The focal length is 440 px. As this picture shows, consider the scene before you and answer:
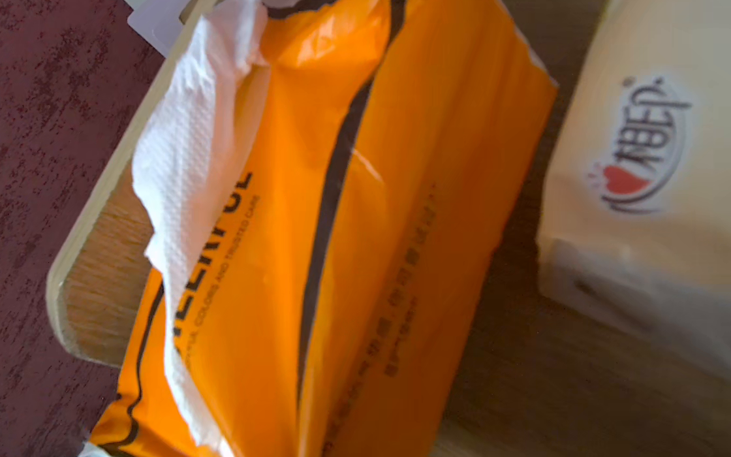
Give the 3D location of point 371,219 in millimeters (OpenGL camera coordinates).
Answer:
(0, 2, -86)

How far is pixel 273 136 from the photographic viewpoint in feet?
0.334

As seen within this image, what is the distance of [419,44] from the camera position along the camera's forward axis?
9.5 centimetres

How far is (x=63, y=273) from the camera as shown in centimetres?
12.8

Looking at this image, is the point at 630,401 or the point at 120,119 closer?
the point at 630,401

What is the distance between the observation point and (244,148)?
0.104m

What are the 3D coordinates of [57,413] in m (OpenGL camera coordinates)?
(-0.465, -0.261, -0.586)

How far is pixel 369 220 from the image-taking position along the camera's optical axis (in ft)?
0.280

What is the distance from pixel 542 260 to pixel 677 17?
0.055 metres

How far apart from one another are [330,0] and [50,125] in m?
0.538

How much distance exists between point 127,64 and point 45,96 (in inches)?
4.51

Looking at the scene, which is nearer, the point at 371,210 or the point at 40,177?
the point at 371,210

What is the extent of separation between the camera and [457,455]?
139mm

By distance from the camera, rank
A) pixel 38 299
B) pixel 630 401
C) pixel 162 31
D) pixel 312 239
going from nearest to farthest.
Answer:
pixel 312 239, pixel 630 401, pixel 162 31, pixel 38 299

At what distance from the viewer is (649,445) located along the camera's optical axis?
125 millimetres

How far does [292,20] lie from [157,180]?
5.2cm

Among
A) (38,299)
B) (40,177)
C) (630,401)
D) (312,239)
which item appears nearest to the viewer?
(312,239)

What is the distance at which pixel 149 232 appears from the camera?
0.485 ft

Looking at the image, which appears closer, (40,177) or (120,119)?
(40,177)

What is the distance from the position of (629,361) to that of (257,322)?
0.105m

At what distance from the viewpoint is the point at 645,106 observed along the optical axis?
0.346 feet

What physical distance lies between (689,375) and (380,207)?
0.097 meters

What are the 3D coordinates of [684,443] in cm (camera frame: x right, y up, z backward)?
(7.7, -5.0, -12.3)
